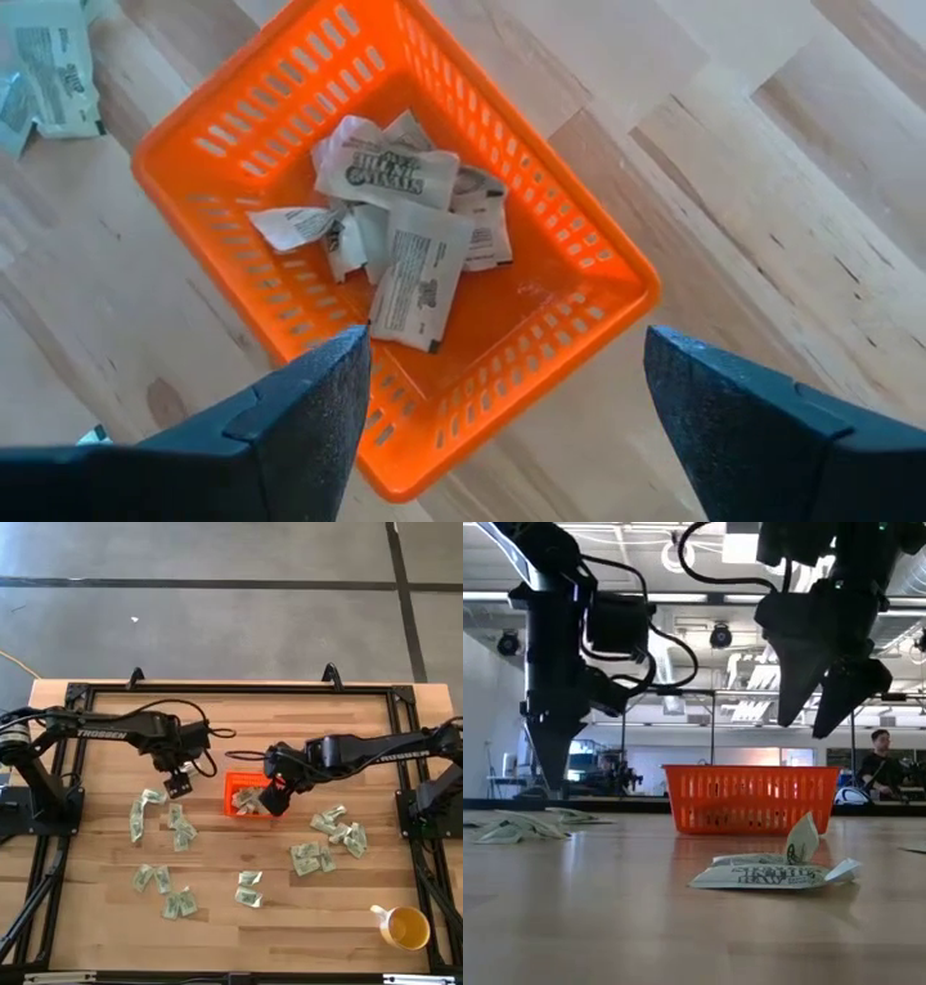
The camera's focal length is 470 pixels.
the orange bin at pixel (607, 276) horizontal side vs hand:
Right
